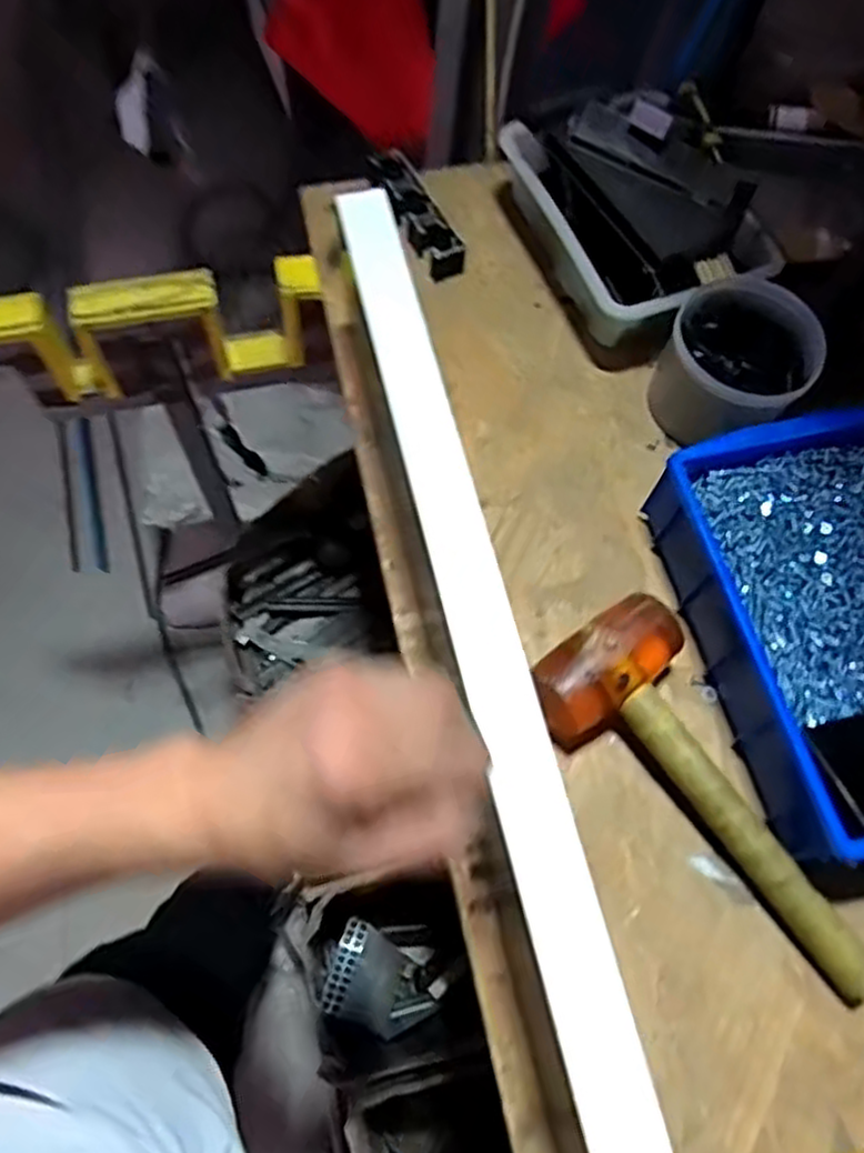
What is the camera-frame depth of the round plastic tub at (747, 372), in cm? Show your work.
Opposite edges: (656, 362), (825, 362)
Physical size parallel to the image plane ≈ 13.7 cm
Size in pixels = 825 − 656 = 169 px
Focal length ≈ 800 px
Depth = focal length × physical size / size in pixels = 800 × 13.7 / 169 = 64.9 cm
